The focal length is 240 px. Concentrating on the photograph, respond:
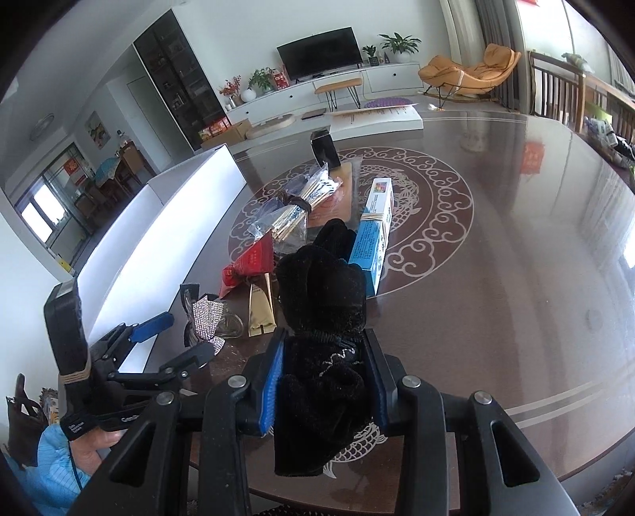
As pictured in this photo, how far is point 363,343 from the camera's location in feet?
0.338

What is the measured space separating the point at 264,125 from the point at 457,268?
117.70 inches

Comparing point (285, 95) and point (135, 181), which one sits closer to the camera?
point (285, 95)

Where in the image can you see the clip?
[206,318]

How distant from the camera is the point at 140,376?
0.488 ft

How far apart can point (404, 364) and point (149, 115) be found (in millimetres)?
5297

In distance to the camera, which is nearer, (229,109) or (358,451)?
(358,451)

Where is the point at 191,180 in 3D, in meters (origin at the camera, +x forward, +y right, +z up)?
(0.339, -0.213, 0.151)

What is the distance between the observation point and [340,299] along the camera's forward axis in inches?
4.33

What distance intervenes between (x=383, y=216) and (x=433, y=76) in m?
1.993

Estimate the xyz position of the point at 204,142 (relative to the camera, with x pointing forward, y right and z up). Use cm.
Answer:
(260.9, -153.6, 171.5)

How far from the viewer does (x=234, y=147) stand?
8.186 ft

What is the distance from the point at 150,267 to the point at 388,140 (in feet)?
1.544

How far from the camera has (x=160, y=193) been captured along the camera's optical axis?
0.527m

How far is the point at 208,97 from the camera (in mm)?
2381

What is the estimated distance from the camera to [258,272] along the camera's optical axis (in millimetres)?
234

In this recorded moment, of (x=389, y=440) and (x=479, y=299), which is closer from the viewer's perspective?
(x=389, y=440)

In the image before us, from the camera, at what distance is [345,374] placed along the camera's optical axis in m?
0.089
